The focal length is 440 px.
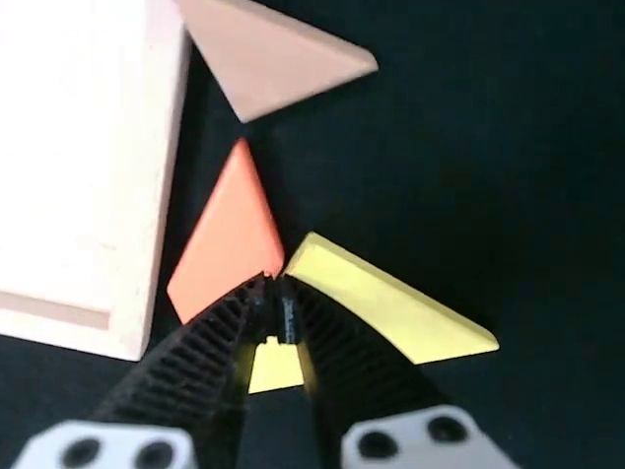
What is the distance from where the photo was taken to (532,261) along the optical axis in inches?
5.06

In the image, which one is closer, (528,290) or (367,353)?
(367,353)

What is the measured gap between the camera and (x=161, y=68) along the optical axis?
0.11m

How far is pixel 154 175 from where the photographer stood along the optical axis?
121mm

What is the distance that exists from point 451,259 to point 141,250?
90 millimetres

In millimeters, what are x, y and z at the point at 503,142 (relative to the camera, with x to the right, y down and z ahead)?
(50, -24, 115)

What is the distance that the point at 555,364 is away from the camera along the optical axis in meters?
0.14

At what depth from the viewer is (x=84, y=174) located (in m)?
0.12

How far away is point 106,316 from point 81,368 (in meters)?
0.03

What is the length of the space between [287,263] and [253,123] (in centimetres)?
4.2

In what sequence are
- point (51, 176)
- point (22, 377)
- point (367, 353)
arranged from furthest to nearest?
1. point (22, 377)
2. point (51, 176)
3. point (367, 353)

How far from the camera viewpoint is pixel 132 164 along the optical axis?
12.0 centimetres

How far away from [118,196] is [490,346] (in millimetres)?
117

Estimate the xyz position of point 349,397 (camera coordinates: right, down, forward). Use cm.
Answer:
(0.7, 3.2, 8.7)

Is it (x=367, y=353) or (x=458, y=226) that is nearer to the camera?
(x=367, y=353)

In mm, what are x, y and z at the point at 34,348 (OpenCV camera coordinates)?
(-90, 37, 147)

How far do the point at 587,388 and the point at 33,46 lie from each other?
0.19 meters

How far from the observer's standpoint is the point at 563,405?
0.494 ft

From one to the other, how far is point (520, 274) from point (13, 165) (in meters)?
0.15

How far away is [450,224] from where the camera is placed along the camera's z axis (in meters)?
0.12

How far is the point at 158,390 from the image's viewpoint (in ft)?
0.29

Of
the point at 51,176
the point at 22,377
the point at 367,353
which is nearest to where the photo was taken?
the point at 367,353
